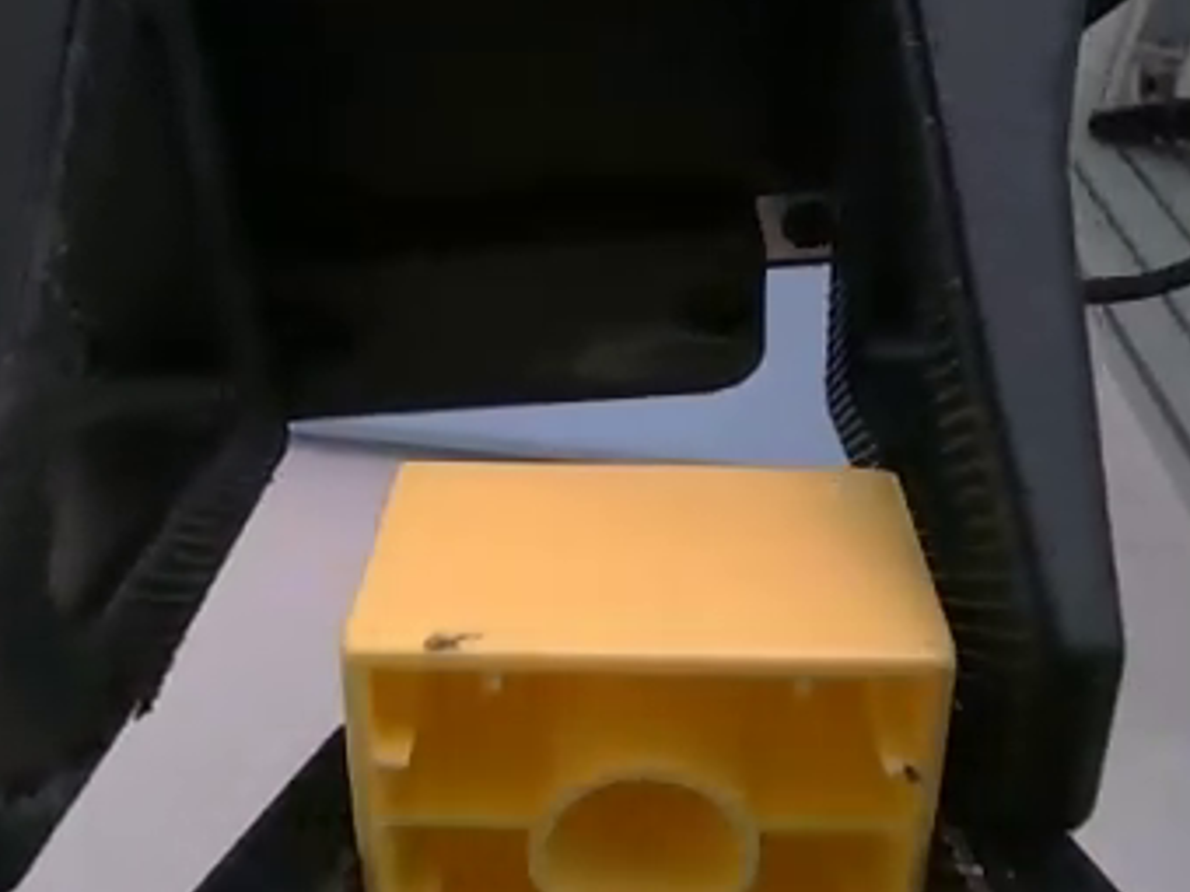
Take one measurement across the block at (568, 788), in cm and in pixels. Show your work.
Real size ≈ 3.1 cm
Edges: (351, 788), (939, 788)
Apparent size = 939 - 351 = 588 px
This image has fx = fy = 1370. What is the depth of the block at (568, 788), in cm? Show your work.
Depth = focal length × real size / apparent size = 1370 × 3.1 / 588 = 7.2 cm
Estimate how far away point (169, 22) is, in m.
0.113
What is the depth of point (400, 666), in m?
0.069
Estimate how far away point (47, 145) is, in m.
0.086
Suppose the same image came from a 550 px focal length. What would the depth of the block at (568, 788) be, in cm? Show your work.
Depth = focal length × real size / apparent size = 550 × 3.1 / 588 = 2.9 cm
